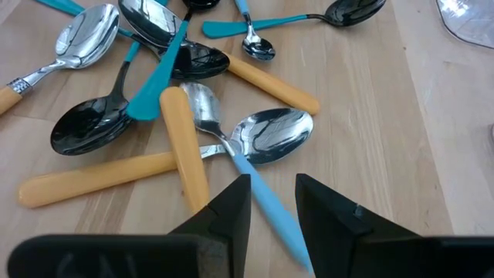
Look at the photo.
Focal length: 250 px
Prompt: To make the orange handle at column 54, row 188 bump the light-blue handle at column 285, row 225 by a sideways shove, should the shove go rightward or leftward, as the camera sees it?
Response: Rightward

Prompt: Does the orange handle at column 54, row 188 lie within pixel columns width / 2 to width?
Response: No

